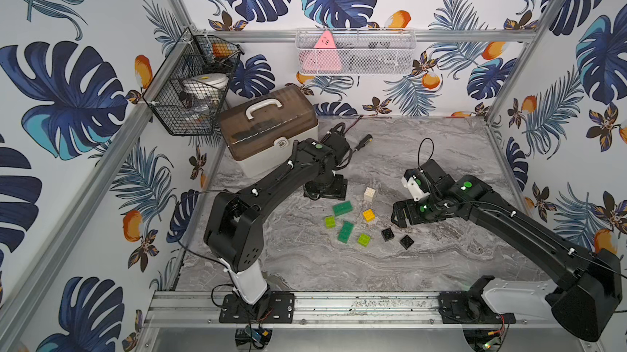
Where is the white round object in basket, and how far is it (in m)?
(203, 85), 0.807 m
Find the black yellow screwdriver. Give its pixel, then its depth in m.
(368, 138), 1.130 m
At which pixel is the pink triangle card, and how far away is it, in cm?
(324, 58), 88.8 cm
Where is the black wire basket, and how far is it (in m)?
(188, 90), 0.820 m
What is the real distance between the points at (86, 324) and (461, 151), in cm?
121.3
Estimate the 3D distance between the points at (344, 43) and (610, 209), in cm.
89.8
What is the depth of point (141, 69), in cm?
73.9
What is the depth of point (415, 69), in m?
1.074
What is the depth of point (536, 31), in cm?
93.0
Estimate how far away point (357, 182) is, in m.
1.020
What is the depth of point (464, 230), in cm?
90.5
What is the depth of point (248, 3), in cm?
87.8
